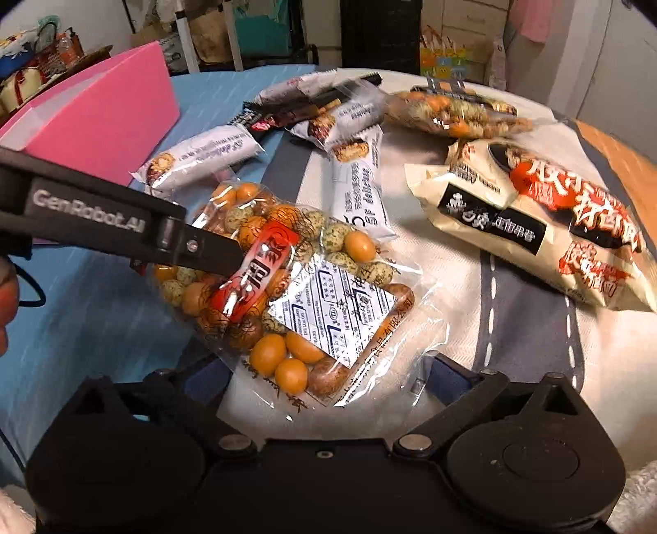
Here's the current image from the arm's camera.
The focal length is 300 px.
Operator: What's the camera's distance to the cream bag near (x=534, y=222)? Give it in cm.
Robot: 12.9
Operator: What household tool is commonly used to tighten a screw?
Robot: A screwdriver
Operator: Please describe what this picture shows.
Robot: A black gripper is over a table with a blue and white cloth, where clear bags of round snacks, small white packets, a large beige snack bag and a pink box are laid out.
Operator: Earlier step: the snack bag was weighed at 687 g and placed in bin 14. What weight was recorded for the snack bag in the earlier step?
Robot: 687 g
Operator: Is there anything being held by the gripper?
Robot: Nothing is clearly being held, and from this view it isn't certain whether the black arm is touching the clear bag behind it.
Operator: Can you tell me whether the spot at pixel (x=289, y=313) or the spot at pixel (x=266, y=161) is closer to the camera?
Robot: spot at pixel (x=289, y=313)
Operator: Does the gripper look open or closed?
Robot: The gripper looks open, with no second jaw meeting the one that is visible.
Operator: In this image, is the nut bag near (x=288, y=288) over 30 cm away from the camera? Return a boolean.
Robot: False
Operator: Between the spot at pixel (x=553, y=124) and the spot at pixel (x=351, y=261), which is nearer the lens?
Robot: spot at pixel (x=351, y=261)
